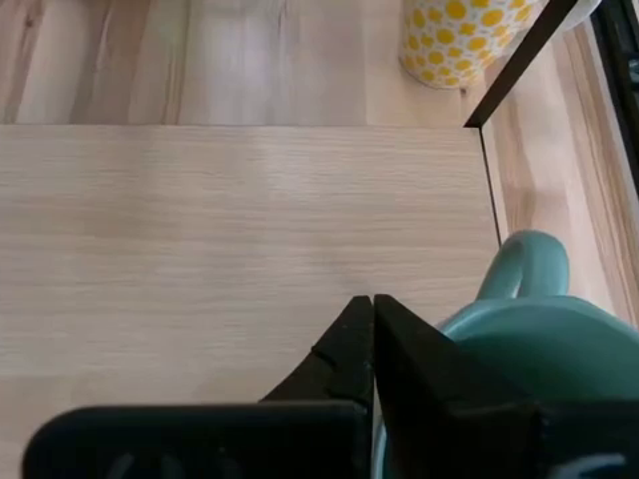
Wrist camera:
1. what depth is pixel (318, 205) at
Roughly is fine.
I'd say 22 centimetres.
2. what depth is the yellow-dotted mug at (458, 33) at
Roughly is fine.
I'd say 25 centimetres.
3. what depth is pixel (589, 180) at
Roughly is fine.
I'd say 28 centimetres.
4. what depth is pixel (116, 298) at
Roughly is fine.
I'd say 20 centimetres.
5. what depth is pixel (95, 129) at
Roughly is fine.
I'd say 22 centimetres.
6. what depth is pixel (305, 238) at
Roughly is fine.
I'd say 21 centimetres.
